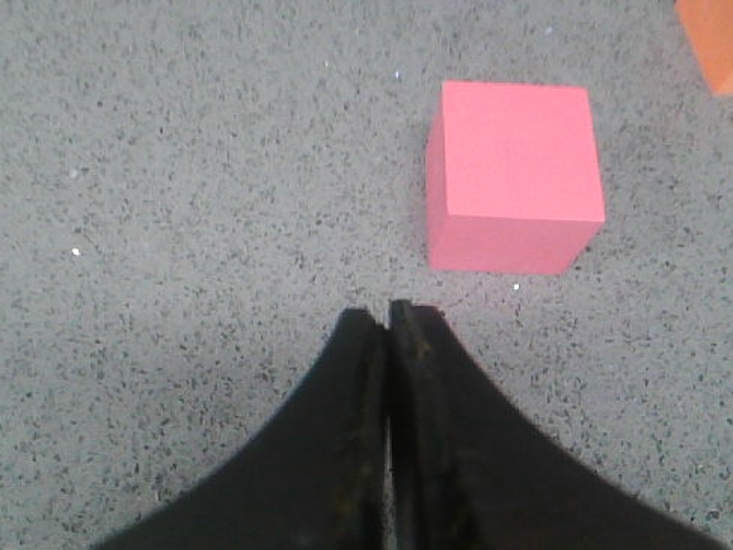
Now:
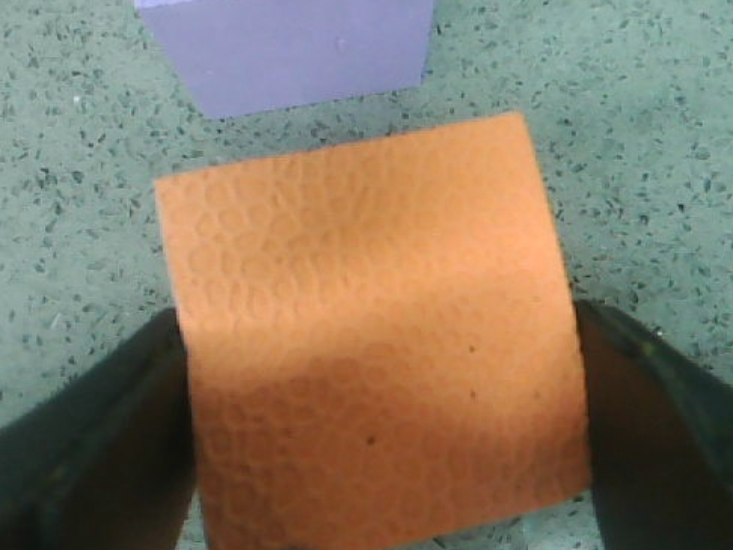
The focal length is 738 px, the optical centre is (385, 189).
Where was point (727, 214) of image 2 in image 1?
[666, 11]
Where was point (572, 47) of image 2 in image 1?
out of view
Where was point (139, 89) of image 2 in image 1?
out of view
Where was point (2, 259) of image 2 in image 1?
out of view
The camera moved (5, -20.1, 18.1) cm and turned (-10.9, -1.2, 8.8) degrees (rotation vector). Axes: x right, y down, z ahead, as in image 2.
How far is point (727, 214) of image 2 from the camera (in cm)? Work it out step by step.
Same point in image 1: (666, 11)
Lens distortion: small
With the camera's turn undone = (666, 11) rotated by (10.9, 1.2, -8.8) degrees = (661, -196)
Shift in y = -196 - 214 = -410 px
Pixels from centre = -196 - 189 = -385 px
Depth = (focal length × move down - pixels from centre × move ahead) / shift = (738 × (-20.1) - (-385) × 18.1) / (-410) = (-14833.8 - (-6968.5)) / (-410) = -7865.3 / (-410) = 19.2 cm
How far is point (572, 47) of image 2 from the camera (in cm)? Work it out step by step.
Same point in image 1: out of view, so can't triangulate
Estimated depth ≈ 20.7 cm
